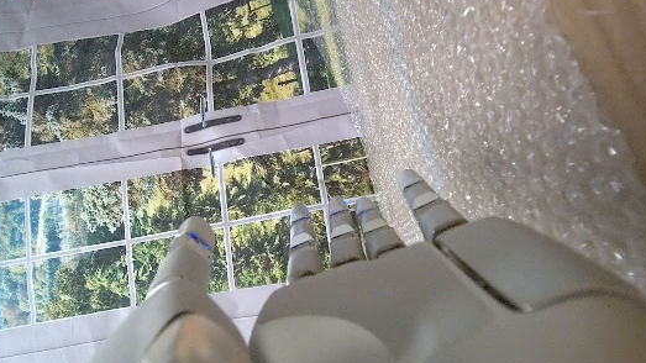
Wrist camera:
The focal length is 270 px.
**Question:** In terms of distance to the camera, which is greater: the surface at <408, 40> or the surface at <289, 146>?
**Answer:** surface at <289, 146>

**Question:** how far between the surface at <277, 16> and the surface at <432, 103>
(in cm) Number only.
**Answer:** 48.2

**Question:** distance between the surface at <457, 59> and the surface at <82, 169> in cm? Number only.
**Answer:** 66.3

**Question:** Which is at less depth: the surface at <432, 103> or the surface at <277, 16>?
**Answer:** surface at <432, 103>

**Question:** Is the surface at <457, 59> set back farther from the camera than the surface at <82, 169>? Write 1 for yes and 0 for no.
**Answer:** 0

